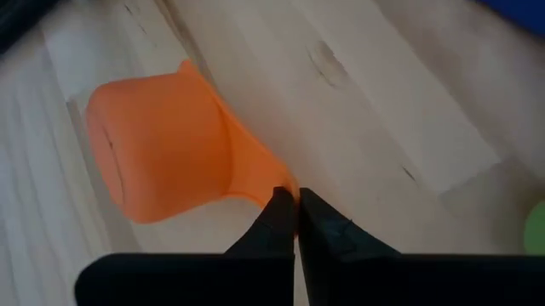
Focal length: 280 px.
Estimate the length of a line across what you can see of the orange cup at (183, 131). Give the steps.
Real size ≈ 6.8 cm
Edge pixels: (167, 74), (205, 203)
Size in the image = √((205 - 167)² + (203 - 74)²) = 134 px
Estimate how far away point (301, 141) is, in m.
0.186
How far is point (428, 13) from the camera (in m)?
0.174
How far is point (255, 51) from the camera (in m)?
0.207
